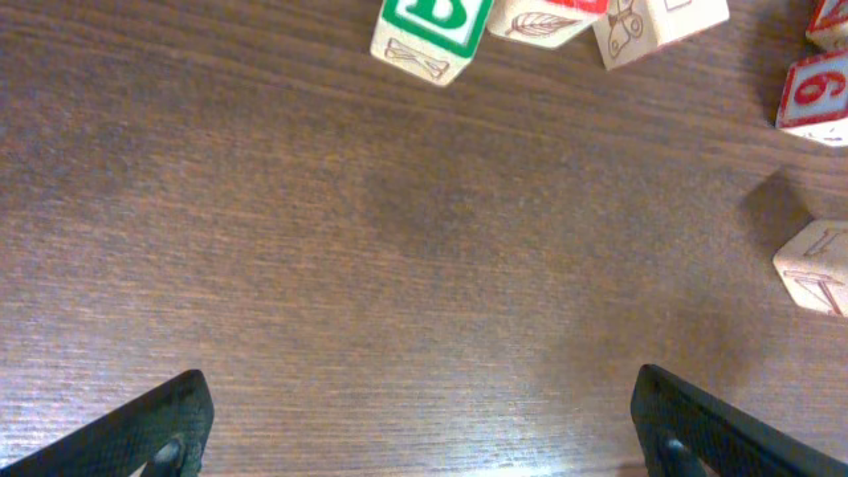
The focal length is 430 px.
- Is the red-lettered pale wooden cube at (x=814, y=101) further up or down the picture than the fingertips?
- In the picture, the red-lettered pale wooden cube at (x=814, y=101) appears further up.
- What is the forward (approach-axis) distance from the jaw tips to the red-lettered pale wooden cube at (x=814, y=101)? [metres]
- 0.110 m more.
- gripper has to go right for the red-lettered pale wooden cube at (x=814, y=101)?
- yes
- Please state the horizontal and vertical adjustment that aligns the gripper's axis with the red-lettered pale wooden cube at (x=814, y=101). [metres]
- The gripper should go 0.159 m to the right and 0.046 m up.
